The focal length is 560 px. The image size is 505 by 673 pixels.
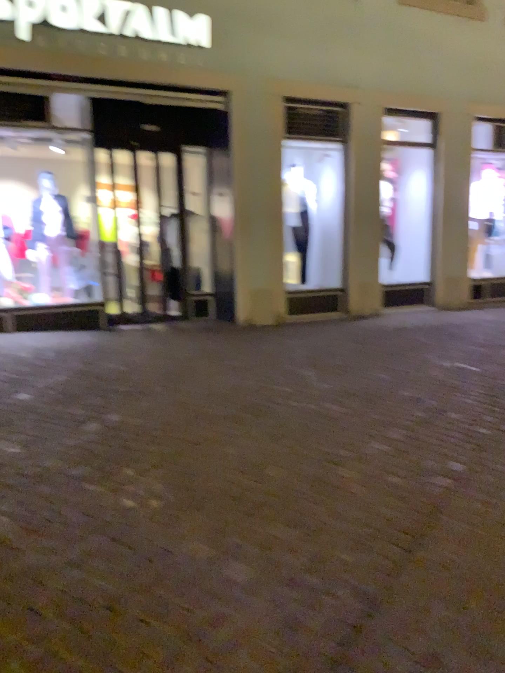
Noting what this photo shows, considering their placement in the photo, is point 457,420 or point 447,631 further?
point 457,420

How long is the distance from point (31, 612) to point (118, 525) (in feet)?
1.75

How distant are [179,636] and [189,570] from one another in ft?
1.05

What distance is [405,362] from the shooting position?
192 inches

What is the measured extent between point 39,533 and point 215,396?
6.00 feet

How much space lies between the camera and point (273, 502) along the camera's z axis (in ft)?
8.32

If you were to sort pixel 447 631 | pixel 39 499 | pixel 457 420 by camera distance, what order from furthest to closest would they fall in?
pixel 457 420 → pixel 39 499 → pixel 447 631

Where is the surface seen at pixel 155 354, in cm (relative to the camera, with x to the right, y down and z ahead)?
(-83, 22, 486)

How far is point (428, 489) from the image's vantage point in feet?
8.93

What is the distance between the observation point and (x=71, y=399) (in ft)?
12.0

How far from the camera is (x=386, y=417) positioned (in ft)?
11.8

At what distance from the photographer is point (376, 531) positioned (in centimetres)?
235

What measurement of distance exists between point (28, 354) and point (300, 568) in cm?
326

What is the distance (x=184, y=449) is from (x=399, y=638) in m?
1.54

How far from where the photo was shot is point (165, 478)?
8.85 feet

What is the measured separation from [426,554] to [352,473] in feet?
2.20

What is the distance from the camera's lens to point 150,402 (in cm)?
371

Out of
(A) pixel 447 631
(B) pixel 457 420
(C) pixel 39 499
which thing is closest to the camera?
(A) pixel 447 631

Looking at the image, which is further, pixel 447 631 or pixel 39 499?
pixel 39 499

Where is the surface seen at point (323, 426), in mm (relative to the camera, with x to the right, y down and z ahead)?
(442, 594, 3453)

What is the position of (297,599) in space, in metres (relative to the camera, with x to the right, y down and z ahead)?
(0.16, 0.92, 1.92)

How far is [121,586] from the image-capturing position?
1.93 metres
